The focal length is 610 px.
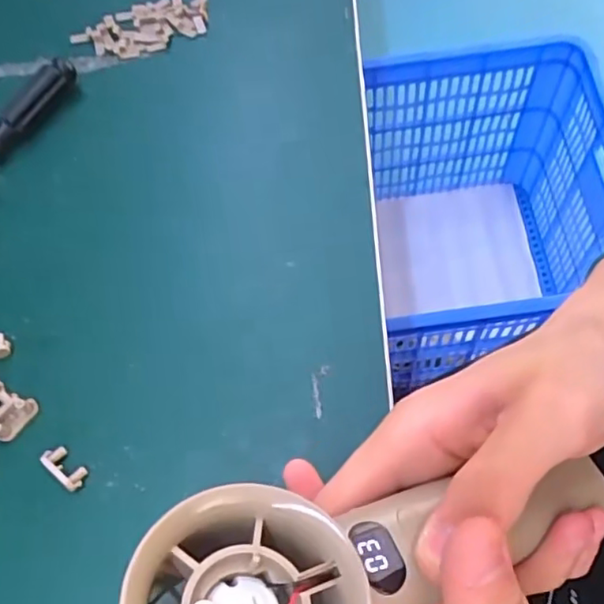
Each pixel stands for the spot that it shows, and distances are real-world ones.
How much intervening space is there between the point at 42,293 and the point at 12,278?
1.5 cm

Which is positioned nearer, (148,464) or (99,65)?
(148,464)

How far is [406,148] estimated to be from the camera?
3.346 ft

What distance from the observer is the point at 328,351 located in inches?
9.95

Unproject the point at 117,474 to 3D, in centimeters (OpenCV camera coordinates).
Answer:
(-7.2, 6.8, 23.5)

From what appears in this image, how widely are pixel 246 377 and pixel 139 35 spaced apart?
19.2 cm

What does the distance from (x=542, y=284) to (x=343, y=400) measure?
2.985 feet

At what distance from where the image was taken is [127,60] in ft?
1.076

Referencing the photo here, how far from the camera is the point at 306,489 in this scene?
7.78 inches

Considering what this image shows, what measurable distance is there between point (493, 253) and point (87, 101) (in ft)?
2.855

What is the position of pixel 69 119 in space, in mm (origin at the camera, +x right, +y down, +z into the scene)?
(-110, -84, 311)

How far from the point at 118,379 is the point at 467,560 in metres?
0.165

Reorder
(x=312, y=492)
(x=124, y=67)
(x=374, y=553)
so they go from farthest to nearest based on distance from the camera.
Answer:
(x=124, y=67) > (x=312, y=492) > (x=374, y=553)

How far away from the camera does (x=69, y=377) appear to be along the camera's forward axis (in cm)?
25.5

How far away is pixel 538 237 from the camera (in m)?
1.076

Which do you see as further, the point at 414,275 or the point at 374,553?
the point at 414,275

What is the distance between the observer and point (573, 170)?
92.3 centimetres

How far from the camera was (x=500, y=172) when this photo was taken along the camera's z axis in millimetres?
1091

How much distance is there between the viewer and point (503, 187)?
3.620 feet

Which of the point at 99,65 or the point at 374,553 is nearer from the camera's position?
the point at 374,553

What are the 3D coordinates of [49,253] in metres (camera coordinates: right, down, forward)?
(-0.112, -0.019, 0.283)

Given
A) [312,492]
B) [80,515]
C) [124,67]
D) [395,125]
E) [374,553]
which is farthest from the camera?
[395,125]
